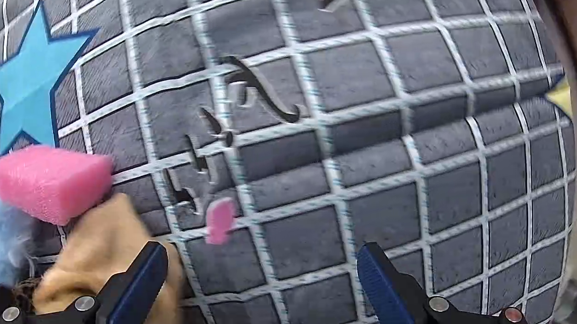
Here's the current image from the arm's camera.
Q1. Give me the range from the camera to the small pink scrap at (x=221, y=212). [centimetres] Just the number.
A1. 14.0

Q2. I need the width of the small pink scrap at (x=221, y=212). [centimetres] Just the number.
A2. 1.4

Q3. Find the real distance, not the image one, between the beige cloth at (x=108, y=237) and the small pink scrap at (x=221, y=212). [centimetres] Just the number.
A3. 6.1

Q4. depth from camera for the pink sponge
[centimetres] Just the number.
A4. 12.0

